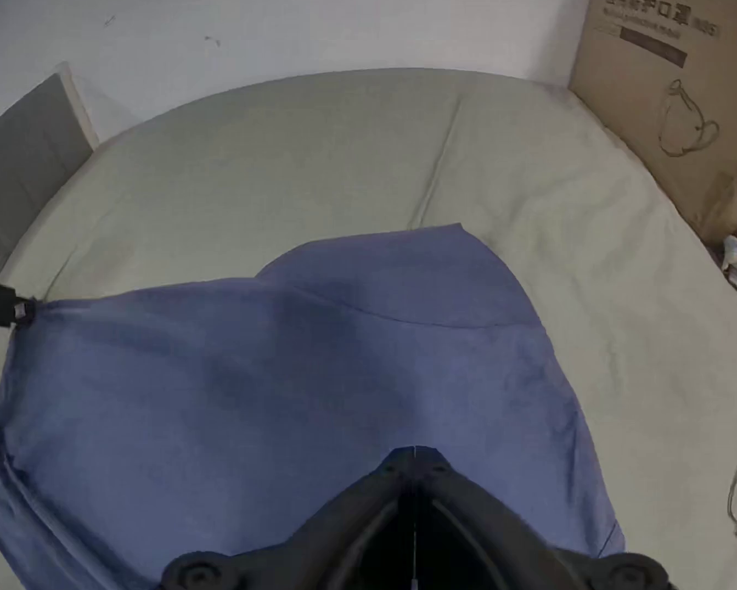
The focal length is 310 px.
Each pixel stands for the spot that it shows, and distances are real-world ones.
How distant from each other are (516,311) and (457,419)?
0.09 metres

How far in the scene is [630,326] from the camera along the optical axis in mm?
187

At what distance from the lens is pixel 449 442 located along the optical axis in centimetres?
16.5

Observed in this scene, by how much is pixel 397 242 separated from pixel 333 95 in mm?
433

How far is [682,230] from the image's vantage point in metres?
0.25

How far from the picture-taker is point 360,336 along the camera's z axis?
0.21 meters

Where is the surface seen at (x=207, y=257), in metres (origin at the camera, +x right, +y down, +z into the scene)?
(-0.154, -0.038, 0.274)

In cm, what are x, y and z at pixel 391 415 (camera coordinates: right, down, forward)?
(1.3, 7.4, 18.2)

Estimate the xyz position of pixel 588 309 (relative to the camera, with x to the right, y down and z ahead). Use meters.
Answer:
(0.170, 0.008, 0.201)

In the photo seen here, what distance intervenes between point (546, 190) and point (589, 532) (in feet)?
1.06

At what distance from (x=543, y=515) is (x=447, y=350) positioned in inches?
4.84

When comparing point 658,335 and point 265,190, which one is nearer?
point 658,335

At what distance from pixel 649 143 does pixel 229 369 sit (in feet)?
2.16

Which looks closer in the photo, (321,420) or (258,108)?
(321,420)

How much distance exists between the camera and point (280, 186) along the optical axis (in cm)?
32.9

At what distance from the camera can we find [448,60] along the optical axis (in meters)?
0.62

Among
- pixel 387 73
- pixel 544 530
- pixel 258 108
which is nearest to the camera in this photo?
pixel 544 530

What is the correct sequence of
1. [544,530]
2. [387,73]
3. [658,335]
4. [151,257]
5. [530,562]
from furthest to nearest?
[387,73], [151,257], [658,335], [544,530], [530,562]

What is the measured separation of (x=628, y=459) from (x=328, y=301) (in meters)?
0.24

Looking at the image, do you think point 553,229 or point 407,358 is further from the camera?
point 553,229

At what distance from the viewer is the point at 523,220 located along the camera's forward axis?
0.869 feet

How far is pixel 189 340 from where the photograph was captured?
0.22 m

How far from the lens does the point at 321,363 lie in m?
0.21
